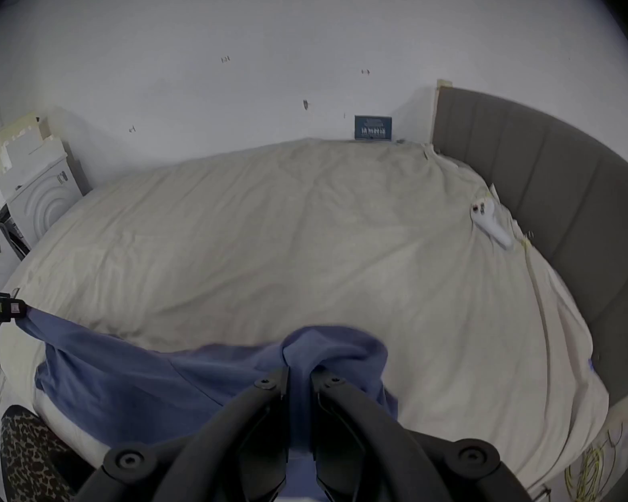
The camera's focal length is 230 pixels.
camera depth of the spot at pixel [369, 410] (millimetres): 62
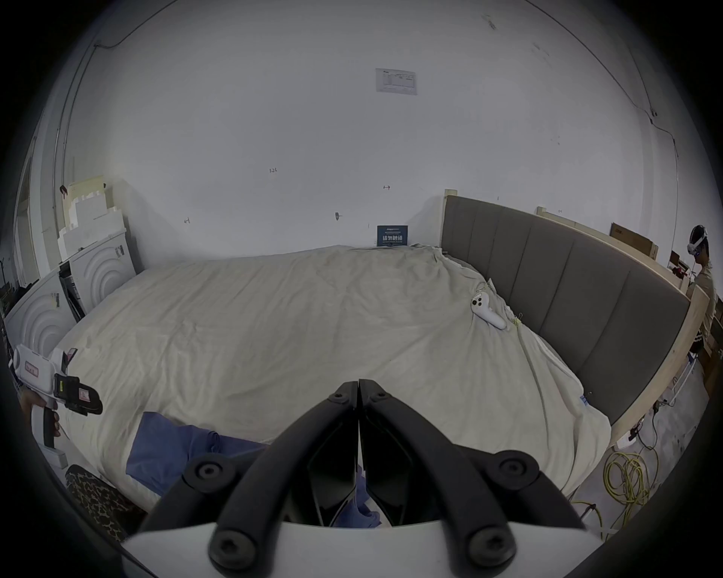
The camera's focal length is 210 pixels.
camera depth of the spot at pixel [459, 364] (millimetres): 413
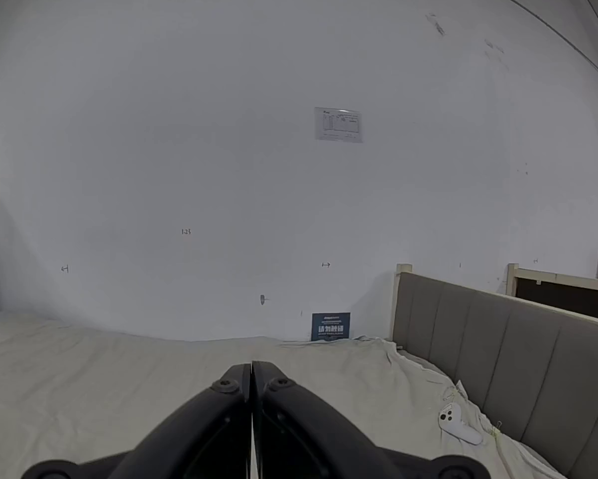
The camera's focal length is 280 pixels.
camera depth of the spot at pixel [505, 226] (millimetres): 1395
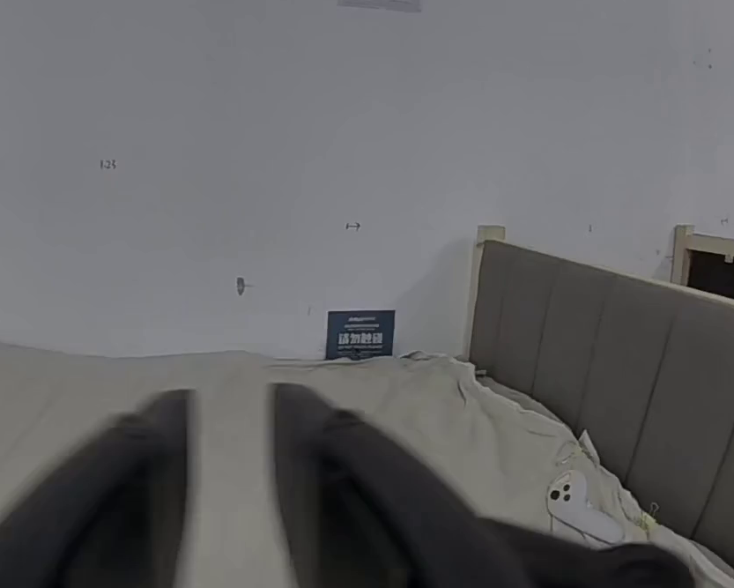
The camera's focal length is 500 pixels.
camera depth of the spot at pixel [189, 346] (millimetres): 1199
